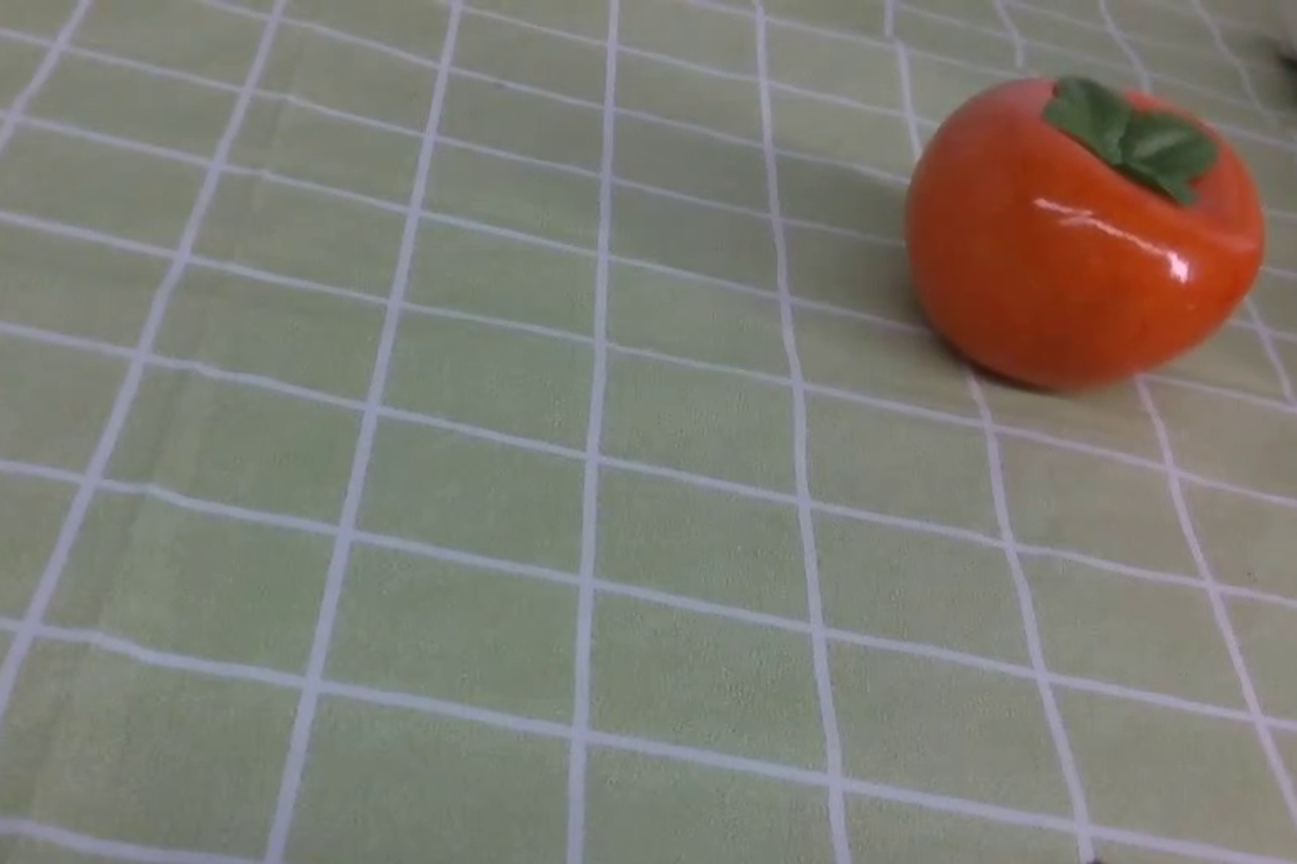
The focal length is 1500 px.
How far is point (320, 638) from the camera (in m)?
0.26
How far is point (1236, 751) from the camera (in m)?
0.29
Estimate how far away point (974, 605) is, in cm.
30.7
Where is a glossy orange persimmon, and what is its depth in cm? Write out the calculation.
Pixel: (1081, 232)
Edge pixels: (906, 233), (1264, 233)
Span in the image = 1264 − 906 = 358 px
True span ≈ 8.1 cm
Depth = focal length × true span / span in the image = 1500 × 8.1 / 358 = 33.9 cm
